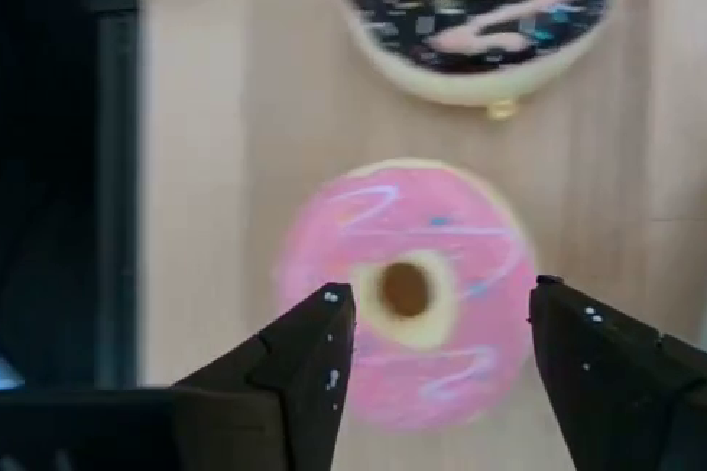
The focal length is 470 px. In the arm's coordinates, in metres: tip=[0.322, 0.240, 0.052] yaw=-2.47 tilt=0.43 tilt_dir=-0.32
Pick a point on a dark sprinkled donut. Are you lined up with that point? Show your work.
Dark sprinkled donut: at (474, 10)
Where the gripper would land: (455, 278)
Offset right in the picture ≈ 0.005 m
Offset up in the picture ≈ 0.074 m
Picture right, in the arm's axes = (cos(yaw), sin(yaw)) = (cos(-2.47), sin(-2.47)) = (-0.783, -0.622)
Picture up, in the arm's axes = (-sin(yaw), cos(yaw)) = (0.622, -0.783)
Move = offset right × picture right + offset up × picture up = 0.005 × (-0.783, -0.622) + 0.074 × (0.622, -0.783) = (0.042, -0.061) m
Goal = tip + move = (0.322, 0.240) + (0.042, -0.061) = (0.364, 0.179) m
Length of the move = √(0.042² + (-0.061)²) = 0.074 m
Lined up (within 0.02 m)? 0.074 ≥ 0.02, so no
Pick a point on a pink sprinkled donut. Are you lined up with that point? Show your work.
Pink sprinkled donut: at (408, 295)
Where the gripper would land: (455, 278)
Offset right in the picture ≈ -0.015 m
Offset up in the picture ≈ -0.006 m
Picture right, in the arm's axes = (cos(yaw), sin(yaw)) = (cos(-2.47), sin(-2.47)) = (-0.783, -0.622)
Picture up, in the arm's axes = (-sin(yaw), cos(yaw)) = (0.622, -0.783)
Move = offset right × picture right + offset up × picture up = -0.015 × (-0.783, -0.622) + (-0.006) × (0.622, -0.783) = (0.008, 0.014) m
Goal = tip + move = (0.322, 0.240) + (0.008, 0.014) = (0.330, 0.254) m
Length of the move = √(0.008² + 0.014²) = 0.016 m
Lined up (within 0.02 m)? 0.016 < 0.02, so yes
